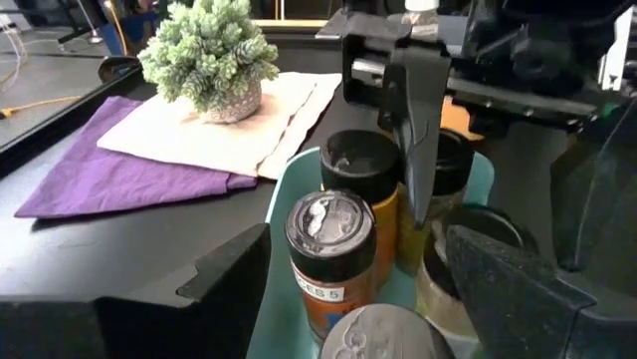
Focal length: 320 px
In reality, the glossy black lid near (330, 233) is 4 cm wide.
The glossy black lid near (330, 233) sits 15 cm from the camera.
